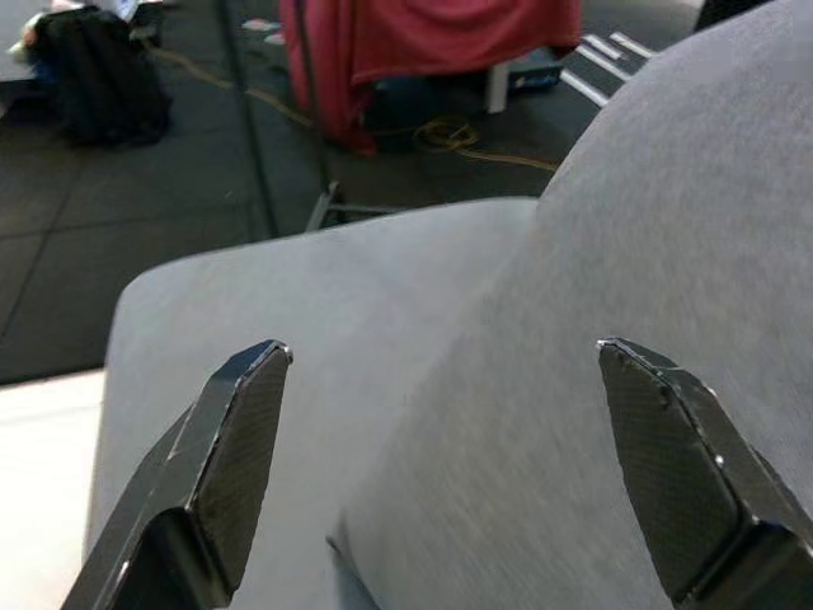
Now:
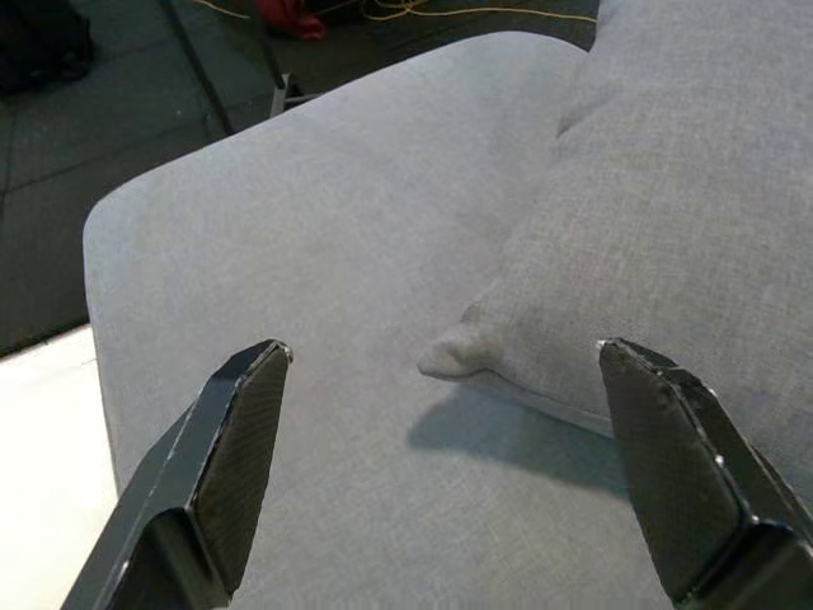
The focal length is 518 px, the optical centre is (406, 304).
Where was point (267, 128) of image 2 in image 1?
[307, 243]
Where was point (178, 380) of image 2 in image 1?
hidden
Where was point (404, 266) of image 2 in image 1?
[404, 398]
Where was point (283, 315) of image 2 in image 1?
[284, 421]
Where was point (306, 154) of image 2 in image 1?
[338, 273]
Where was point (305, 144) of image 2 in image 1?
[339, 263]
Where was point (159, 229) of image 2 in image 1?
[191, 312]
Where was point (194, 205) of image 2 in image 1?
[228, 297]
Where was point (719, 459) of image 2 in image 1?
on the gripper
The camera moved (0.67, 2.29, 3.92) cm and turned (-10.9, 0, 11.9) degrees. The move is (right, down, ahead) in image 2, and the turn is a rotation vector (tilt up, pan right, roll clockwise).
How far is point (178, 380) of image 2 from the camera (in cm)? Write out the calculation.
Match in image 1: hidden, so can't triangulate
Depth ≈ 36.0 cm
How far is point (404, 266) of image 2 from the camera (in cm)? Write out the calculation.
Match in image 1: (404, 398)
Lens distortion: small
Without the rotation = (404, 398) rotated by (10.9, 0, -11.9) degrees = (413, 298)
Shift in y = 298 - 266 = 32 px
Pixels from centre = 298 - 304 = -6 px
Depth = (focal length * move down - pixels from centre * move ahead) / shift = (518 * 2.29 - (-6) * 3.92) / 32 = (1186.22 - (-23.52)) / 32 = 1209.74 / 32 = 37.8 cm
